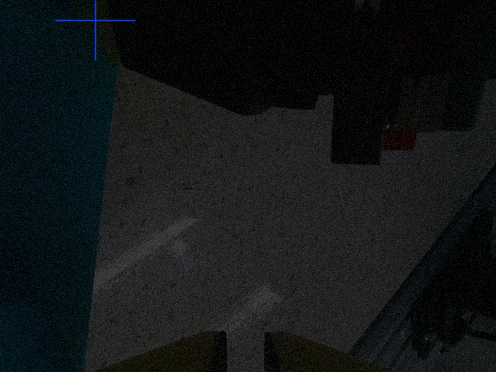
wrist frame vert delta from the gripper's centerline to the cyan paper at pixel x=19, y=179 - up 3 centimeters
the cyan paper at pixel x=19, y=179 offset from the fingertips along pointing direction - 3 centimeters
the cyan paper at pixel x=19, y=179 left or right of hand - left
